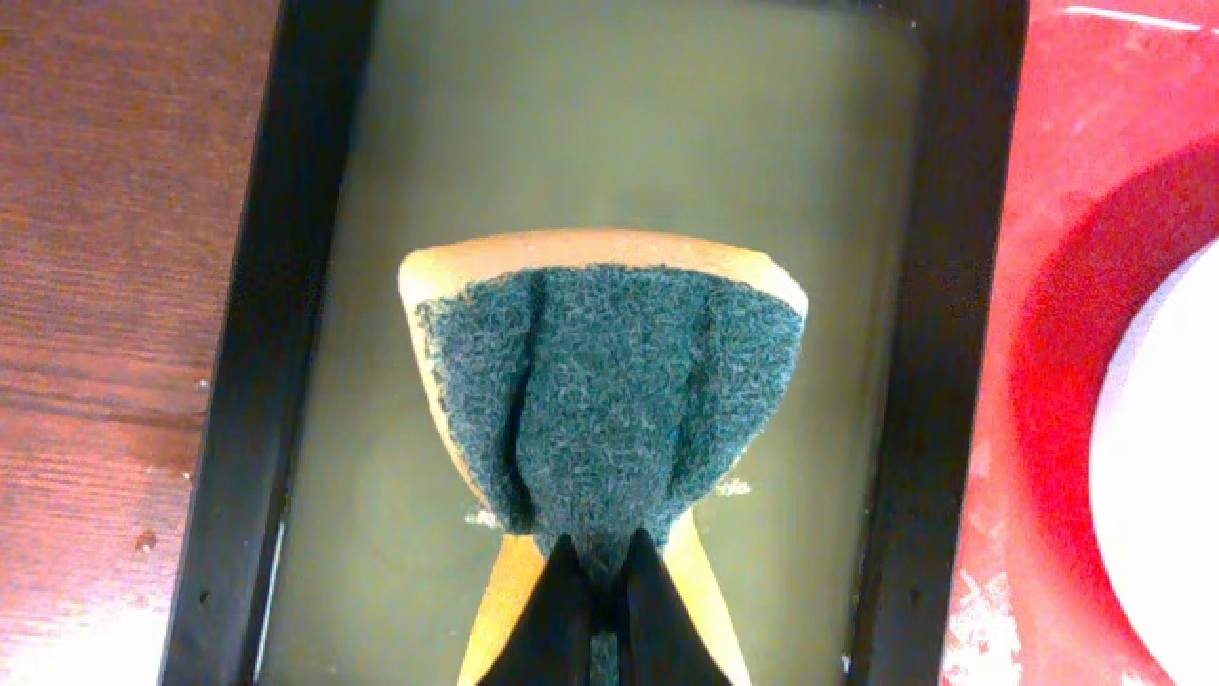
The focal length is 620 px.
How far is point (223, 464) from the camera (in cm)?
15.5
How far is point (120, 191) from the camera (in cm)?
19.2
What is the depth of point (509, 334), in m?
0.084
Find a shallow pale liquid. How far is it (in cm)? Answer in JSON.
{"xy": [705, 121], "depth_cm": 19.5}
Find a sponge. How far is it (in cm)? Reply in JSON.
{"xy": [606, 336], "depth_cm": 8.5}
